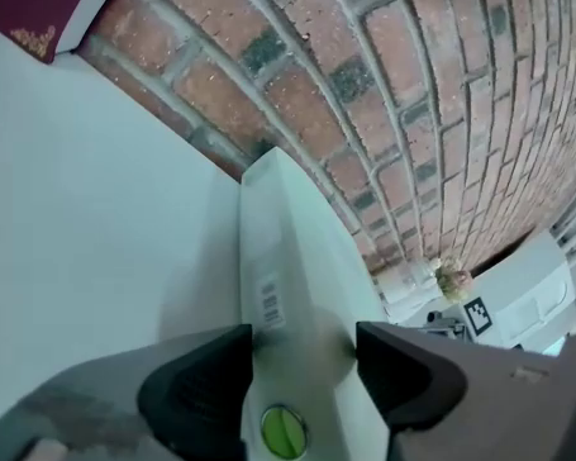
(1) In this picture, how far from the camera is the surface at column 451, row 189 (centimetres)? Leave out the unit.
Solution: 30.0
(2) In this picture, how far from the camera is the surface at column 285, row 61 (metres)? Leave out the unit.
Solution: 0.136
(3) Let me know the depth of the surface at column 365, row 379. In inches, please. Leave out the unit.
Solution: 3.0
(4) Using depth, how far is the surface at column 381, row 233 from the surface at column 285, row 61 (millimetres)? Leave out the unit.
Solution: 351
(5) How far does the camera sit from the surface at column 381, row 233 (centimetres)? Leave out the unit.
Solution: 37.7
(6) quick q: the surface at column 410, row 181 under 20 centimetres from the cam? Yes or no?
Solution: no
